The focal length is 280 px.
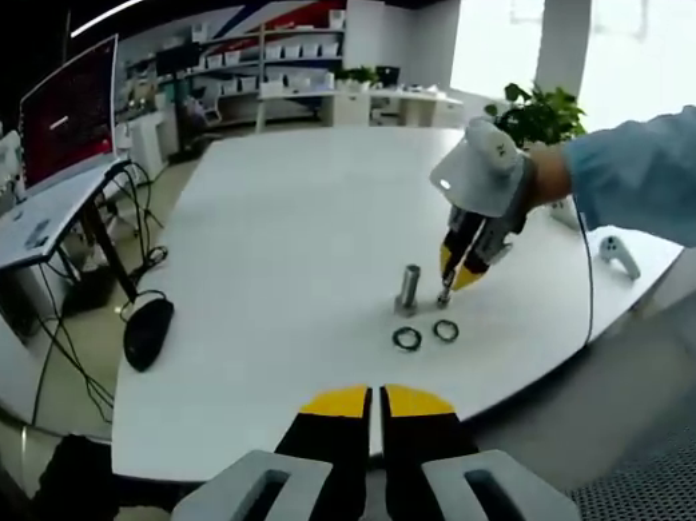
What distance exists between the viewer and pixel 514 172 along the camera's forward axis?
19.3 centimetres

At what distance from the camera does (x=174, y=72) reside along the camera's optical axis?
2637mm

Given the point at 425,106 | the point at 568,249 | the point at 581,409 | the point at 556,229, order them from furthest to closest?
the point at 425,106 → the point at 556,229 → the point at 568,249 → the point at 581,409

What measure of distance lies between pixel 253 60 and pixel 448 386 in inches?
224.98

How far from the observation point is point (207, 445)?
0.709ft

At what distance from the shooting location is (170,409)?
0.240m

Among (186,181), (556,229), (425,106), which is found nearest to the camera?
(556,229)

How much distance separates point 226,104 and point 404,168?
524.5 centimetres

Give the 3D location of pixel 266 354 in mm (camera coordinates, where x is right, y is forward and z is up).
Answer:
(-96, 309, -109)

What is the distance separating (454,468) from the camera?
0.174ft

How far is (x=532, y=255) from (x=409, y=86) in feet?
12.719

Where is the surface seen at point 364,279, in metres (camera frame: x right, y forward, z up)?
(0.023, 0.410, -0.028)

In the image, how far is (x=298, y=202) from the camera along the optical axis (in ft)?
1.953

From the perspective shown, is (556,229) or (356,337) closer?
(356,337)

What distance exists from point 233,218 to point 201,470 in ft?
1.528

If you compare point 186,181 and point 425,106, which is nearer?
point 186,181

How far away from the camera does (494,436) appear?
0.228 meters

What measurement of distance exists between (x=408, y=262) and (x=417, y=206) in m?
0.199

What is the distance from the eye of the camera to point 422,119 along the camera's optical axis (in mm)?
3415

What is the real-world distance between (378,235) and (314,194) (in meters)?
0.209

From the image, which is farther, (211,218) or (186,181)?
(186,181)

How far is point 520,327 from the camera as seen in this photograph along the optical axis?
33.1cm

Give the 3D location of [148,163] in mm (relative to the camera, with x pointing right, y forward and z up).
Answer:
(-2390, 2605, 1131)
